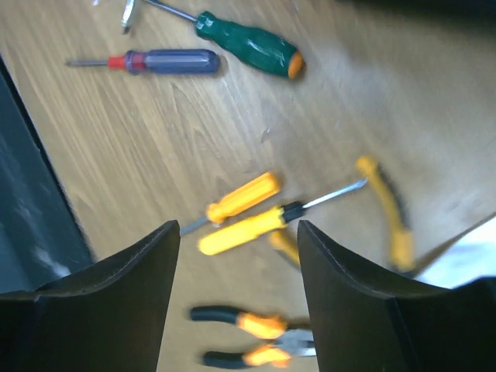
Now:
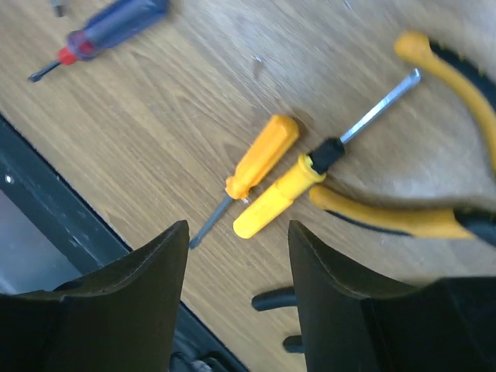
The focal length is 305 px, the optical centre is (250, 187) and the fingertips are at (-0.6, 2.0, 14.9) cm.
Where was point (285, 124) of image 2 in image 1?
[272, 181]
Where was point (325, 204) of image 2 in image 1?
[279, 246]
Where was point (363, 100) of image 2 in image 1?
[326, 185]
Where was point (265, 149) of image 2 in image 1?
[250, 193]
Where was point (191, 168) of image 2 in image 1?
[181, 186]
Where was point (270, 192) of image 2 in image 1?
[243, 225]
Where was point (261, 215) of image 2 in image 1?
[228, 240]
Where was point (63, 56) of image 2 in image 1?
[113, 62]
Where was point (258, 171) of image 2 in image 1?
[239, 206]
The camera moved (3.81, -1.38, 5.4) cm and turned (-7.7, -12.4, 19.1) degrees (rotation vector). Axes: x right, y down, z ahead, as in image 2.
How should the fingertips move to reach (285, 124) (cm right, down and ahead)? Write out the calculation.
Same point in image 1: (272, 181)
Lens distortion: small
Corrected for the turn = (272, 181) rotated by (7.7, 12.4, -19.1) degrees = (330, 121)
Parallax in x = 330 - 285 = 45 px
Pixels from centre = 330 - 250 = 80 px
Depth = (focal length × move right - pixels from centre × move ahead) / parallax = (305 × 3.81 - 80 × 5.4) / 45 = (1162.05 - 432) / 45 = 730.05 / 45 = 16.2 cm
Right of the camera = (x - centre x) × depth / focal length = (285 - 250) × 16.2 / 305 = 1.9 cm
Down from the camera = (y - centre y) × depth / focal length = (124 - 187) × 16.2 / 305 = -3.3 cm
From the fingertips = (right, down, depth) - fingertips = (1.9, -3.3, 16.2) - (-0.6, 2.0, 14.9) = (2.5, -5.3, 1.3) cm
Is that point where the fingertips would close? no
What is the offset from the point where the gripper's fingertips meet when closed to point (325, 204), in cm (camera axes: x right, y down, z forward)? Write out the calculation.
Same point in image 1: (279, 246)
Lens distortion: small
Corrected for the turn = (279, 246) rotated by (7.7, 12.4, -19.1) degrees = (358, 182)
Parallax in x = 358 - 325 = 33 px
Pixels from centre = 358 - 250 = 108 px
Depth = (focal length × move right - pixels from centre × move ahead) / parallax = (305 × 3.81 - 108 × 5.4) / 33 = (1162.05 - 583.2) / 33 = 578.85 / 33 = 17.5 cm
Right of the camera = (x - centre x) × depth / focal length = (325 - 250) × 17.5 / 305 = 4.3 cm
Down from the camera = (y - centre y) × depth / focal length = (204 - 187) × 17.5 / 305 = 1.0 cm
From the fingertips = (right, down, depth) - fingertips = (4.3, 1.0, 17.5) - (-0.6, 2.0, 14.9) = (4.9, -1.0, 2.6) cm
Is that point where the fingertips would close? no
